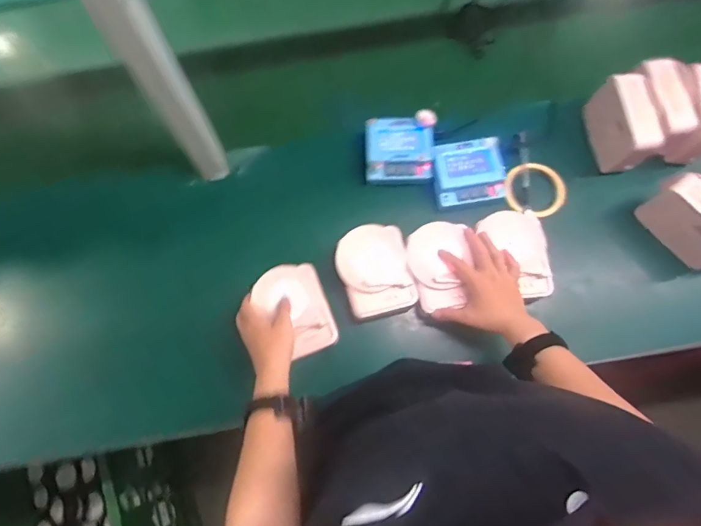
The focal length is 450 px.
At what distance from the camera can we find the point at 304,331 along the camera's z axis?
637 millimetres

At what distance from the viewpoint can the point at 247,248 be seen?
37.22 inches

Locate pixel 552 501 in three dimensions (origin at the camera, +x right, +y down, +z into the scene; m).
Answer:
(0.102, 0.120, 0.229)

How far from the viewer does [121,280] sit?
0.875m

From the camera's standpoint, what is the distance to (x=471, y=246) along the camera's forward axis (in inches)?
26.07

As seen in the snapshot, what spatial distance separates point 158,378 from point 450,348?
0.571m

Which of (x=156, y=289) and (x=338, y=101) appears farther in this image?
(x=156, y=289)

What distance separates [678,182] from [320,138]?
575 mm

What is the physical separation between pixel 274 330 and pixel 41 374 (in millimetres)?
481

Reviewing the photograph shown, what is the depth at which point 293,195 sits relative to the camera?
3.003 feet

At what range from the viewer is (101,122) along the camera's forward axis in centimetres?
84.1

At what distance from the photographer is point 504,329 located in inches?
23.25

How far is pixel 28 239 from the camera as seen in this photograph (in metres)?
0.795

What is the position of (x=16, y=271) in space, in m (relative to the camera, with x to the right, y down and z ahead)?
(-0.585, 0.016, 0.783)

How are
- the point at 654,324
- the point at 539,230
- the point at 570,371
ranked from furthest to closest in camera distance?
1. the point at 654,324
2. the point at 539,230
3. the point at 570,371

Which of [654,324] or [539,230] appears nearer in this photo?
[539,230]

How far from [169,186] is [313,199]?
28.9 centimetres

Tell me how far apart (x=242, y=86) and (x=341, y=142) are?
0.691ft

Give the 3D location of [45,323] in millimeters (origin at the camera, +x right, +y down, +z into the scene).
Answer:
(-543, 108, 796)

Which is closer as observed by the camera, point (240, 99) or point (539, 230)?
point (539, 230)

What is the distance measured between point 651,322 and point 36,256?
44.10 inches

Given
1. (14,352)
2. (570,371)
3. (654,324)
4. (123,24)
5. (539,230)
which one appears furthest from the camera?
(654,324)

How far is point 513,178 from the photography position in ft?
2.411
